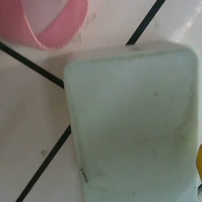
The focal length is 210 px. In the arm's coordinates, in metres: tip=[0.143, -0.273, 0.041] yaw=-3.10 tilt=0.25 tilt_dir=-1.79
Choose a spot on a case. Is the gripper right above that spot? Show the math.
Case: at (135, 113)
Spot straight below the gripper: (94, 142)
Gap right in the picture ≈ 0.020 m
Gap up in the picture ≈ 0.015 m
Picture right, in the arm's axes = (cos(yaw), sin(yaw)) = (cos(-3.10), sin(-3.10)) = (-0.999, -0.042)
Picture up, in the arm's axes = (-sin(yaw), cos(yaw)) = (0.042, -0.999)
Move = gap right × picture right + gap up × picture up = 0.020 × (-0.999, -0.042) + 0.015 × (0.042, -0.999) = (-0.019, -0.016) m
Goal = tip + move = (0.143, -0.273) + (-0.019, -0.016) = (0.124, -0.289) m
Length of the move = √((-0.019)² + (-0.016)²) = 0.025 m
Lined up (within 0.02 m)? 0.025 ≥ 0.02, so no
